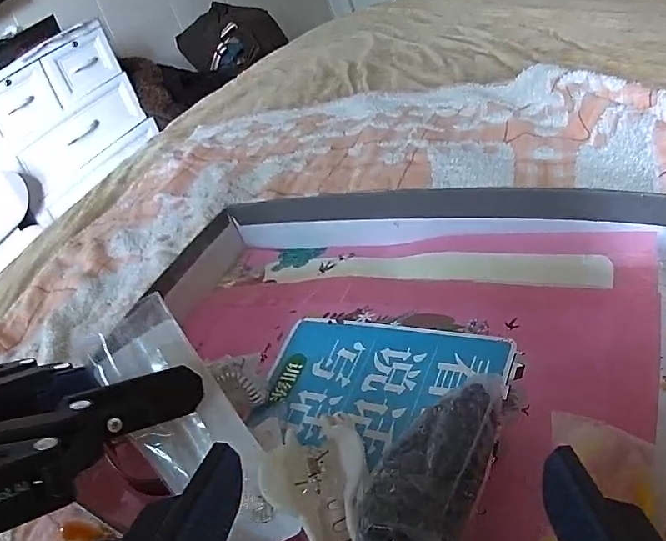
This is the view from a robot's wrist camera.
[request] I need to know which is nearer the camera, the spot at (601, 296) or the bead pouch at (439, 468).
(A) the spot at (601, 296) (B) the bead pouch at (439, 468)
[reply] (B) the bead pouch at (439, 468)
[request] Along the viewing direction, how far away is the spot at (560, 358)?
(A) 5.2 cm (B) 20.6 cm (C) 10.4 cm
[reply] (B) 20.6 cm
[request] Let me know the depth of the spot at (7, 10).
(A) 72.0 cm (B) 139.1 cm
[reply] (B) 139.1 cm
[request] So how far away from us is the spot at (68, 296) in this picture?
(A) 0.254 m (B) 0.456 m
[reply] (B) 0.456 m
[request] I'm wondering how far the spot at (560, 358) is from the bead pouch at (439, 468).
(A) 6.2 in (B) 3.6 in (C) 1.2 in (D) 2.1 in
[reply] (B) 3.6 in
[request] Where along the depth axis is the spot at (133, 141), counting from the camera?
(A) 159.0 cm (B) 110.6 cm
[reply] (A) 159.0 cm
